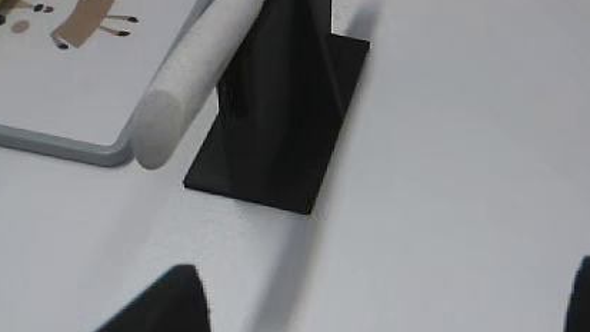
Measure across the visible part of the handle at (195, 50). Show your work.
Real size ~ 2.0 cm
Endpoints: (180, 41), (224, 68)
Size in the image = sqrt((224 - 180)**2 + (68 - 41)**2) = 52 px
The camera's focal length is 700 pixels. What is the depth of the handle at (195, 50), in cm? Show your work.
Distance from the camera = focal length * real size / size in the image = 700 * 2.0 / 52 = 26.9 cm
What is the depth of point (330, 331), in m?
0.367
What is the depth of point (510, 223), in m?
0.421
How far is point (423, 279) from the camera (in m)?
0.391
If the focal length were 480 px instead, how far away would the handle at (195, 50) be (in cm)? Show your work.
Distance from the camera = focal length * real size / size in the image = 480 * 2.0 / 52 = 18.5 cm
